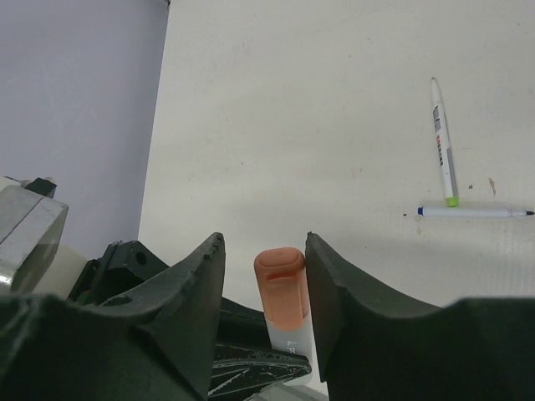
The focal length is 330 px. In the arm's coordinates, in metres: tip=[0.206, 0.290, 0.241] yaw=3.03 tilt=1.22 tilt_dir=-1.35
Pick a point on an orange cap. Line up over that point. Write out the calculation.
Orange cap: pixel (279, 267)
Spot straight below the gripper: (277, 242)
Offset right in the image: about 0.006 m
Offset up in the image: about -0.012 m
Image right, in the arm's axes = (cos(yaw), sin(yaw)) = (cos(3.03), sin(3.03)) = (-0.994, 0.111)
Image up, in the arm's axes = (-sin(yaw), cos(yaw)) = (-0.111, -0.994)
Move = offset right * image right + offset up * image up = 0.006 * (-0.994, 0.111) + (-0.012) * (-0.111, -0.994) = (-0.005, 0.013) m
New position = tip + move = (0.206, 0.290) + (-0.005, 0.013) = (0.201, 0.303) m
Distance to move = sqrt((-0.005)^2 + 0.013^2) = 0.014 m
Lined up before moving (within 0.02 m)? 0.014 < 0.02, so yes
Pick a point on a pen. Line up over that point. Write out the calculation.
Pen: pixel (439, 114)
Spot straight below the gripper: (277, 242)
Offset right in the image: about 0.033 m
Offset up in the image: about 0.134 m
Image right, in the arm's axes = (cos(yaw), sin(yaw)) = (cos(3.03), sin(3.03)) = (-0.994, 0.111)
Image up, in the arm's axes = (-sin(yaw), cos(yaw)) = (-0.111, -0.994)
Move = offset right * image right + offset up * image up = 0.033 * (-0.994, 0.111) + 0.134 * (-0.111, -0.994) = (-0.048, -0.130) m
New position = tip + move = (0.206, 0.290) + (-0.048, -0.130) = (0.158, 0.160) m
Distance to move = sqrt((-0.048)^2 + (-0.130)^2) = 0.139 m
Lined up before moving (within 0.02 m)? 0.139 >= 0.02, so no
